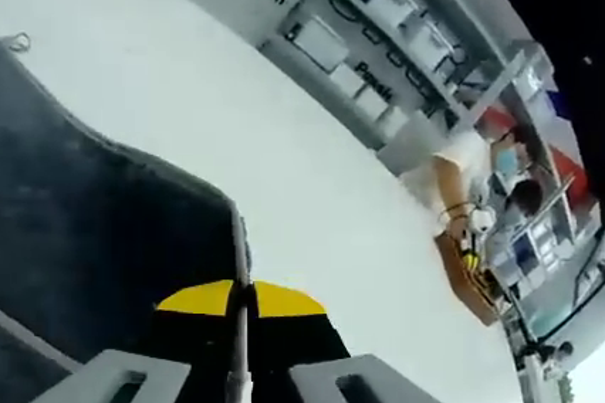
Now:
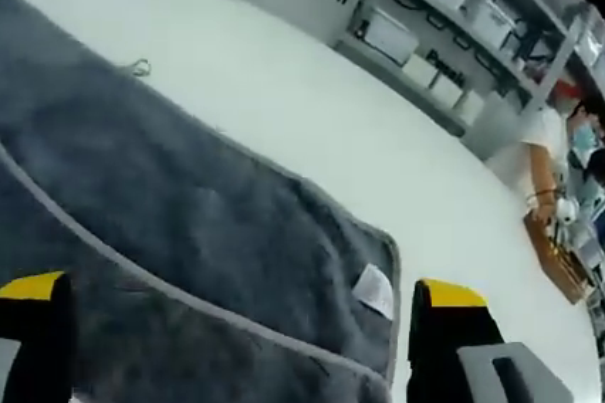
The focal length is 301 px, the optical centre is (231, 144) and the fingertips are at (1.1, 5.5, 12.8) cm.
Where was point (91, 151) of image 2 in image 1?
out of view
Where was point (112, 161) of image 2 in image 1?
out of view
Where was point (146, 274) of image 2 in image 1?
out of view
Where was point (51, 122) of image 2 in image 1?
out of view
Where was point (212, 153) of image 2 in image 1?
[61, 141]
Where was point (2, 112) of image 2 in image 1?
out of view
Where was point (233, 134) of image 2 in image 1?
[99, 121]
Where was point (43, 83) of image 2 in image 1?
out of view
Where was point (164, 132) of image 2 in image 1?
[17, 115]
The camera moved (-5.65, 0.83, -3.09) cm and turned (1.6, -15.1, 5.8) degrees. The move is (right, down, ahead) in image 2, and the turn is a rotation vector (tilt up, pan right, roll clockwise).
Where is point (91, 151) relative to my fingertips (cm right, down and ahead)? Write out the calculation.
In image 1: out of view, so can't triangulate
Depth by eye ≈ 21.8 cm
Right of the camera ≈ -11.0 cm
Down from the camera ≈ 0.5 cm
From the fingertips = (right, down, depth) - fingertips = (-11.0, 0.5, 21.8) - (1.1, 5.5, 12.8) = (-12.1, -5.0, 9.0) cm
Between the fingers? no
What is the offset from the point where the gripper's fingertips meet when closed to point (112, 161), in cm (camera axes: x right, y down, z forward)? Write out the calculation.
In image 1: out of view, so can't triangulate
Depth by eye ≈ 22.0 cm
Right of the camera ≈ -9.2 cm
Down from the camera ≈ 1.3 cm
From the fingertips = (right, down, depth) - fingertips = (-9.2, 1.3, 22.0) - (1.1, 5.5, 12.8) = (-10.3, -4.2, 9.2) cm
Between the fingers? no
